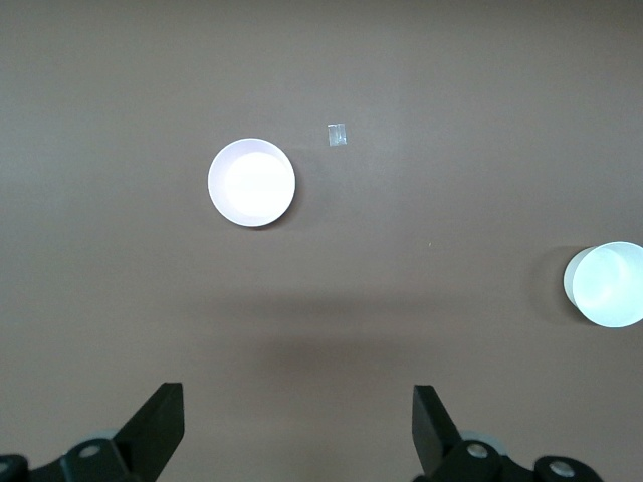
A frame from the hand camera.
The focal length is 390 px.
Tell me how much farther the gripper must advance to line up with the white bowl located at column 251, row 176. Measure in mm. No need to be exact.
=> 410 mm.
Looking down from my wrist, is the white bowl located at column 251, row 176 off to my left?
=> Yes.
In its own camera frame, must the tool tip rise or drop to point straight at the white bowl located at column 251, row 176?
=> Up.
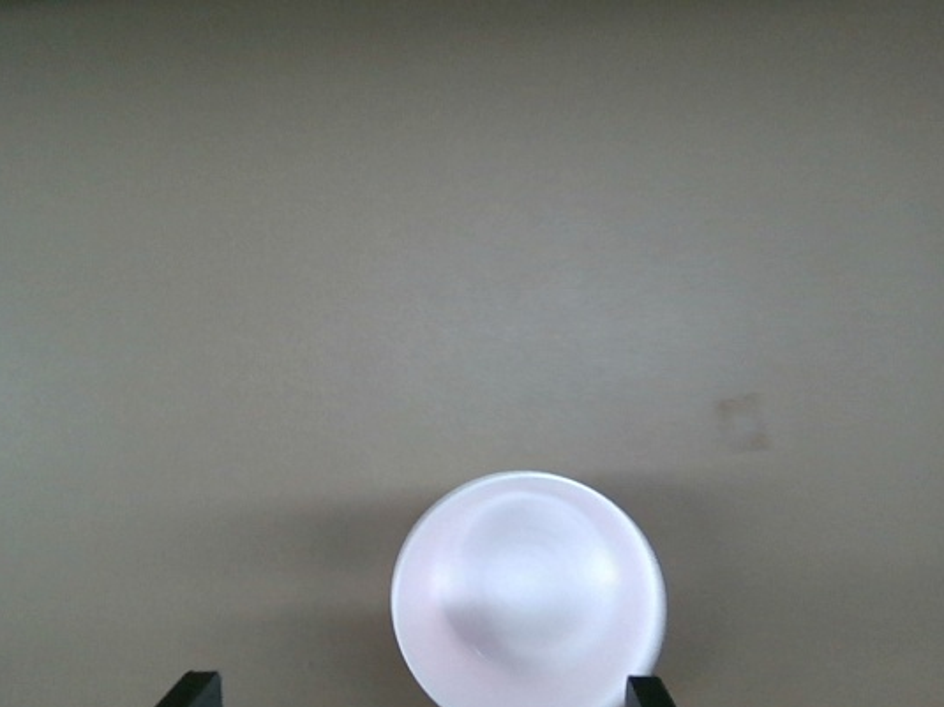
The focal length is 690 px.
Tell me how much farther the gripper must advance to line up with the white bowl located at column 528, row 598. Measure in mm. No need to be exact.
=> 181 mm.
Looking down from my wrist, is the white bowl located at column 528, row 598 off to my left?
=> No.
